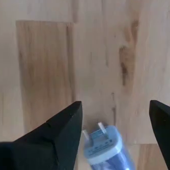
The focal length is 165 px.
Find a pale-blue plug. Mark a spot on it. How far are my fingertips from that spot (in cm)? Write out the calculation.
Where the fingertips would meet: at (118, 107), depth ≈ 10.9 cm
Pale-blue plug: at (105, 149), depth ≈ 11.3 cm
Ahead = object depth − fingertip depth = 11.3 − 10.9 = 0.4 cm
Right of the fingertips ≈ -0.9 cm
Down from the fingertips ≈ 3.0 cm
Total distance = √(ahead² + right² + down²) = √(0.4² + (-0.9)² + 3.0²) = 3.2 cm
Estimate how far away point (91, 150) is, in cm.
11.8
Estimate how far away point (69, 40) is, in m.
0.120
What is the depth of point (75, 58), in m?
0.123
